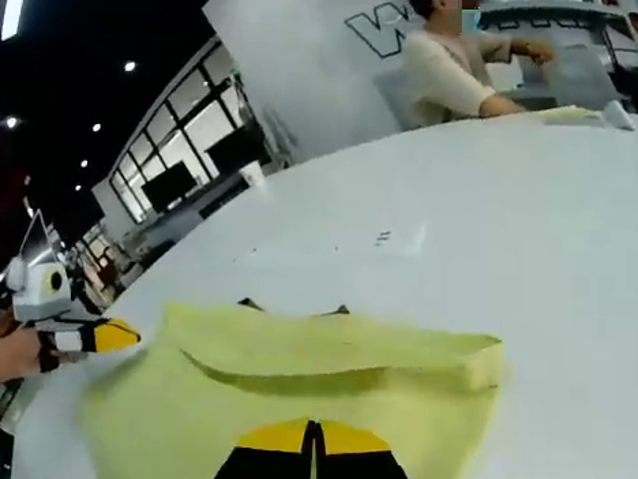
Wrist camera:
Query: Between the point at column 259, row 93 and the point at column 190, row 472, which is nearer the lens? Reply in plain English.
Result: That would be the point at column 190, row 472.
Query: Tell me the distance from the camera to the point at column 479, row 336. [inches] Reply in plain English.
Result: Looks like 5.2 inches.
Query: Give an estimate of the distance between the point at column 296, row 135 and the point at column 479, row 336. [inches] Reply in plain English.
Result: Roughly 107.2 inches.
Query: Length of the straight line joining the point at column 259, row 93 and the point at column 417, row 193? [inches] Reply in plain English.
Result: That's roughly 103.0 inches.
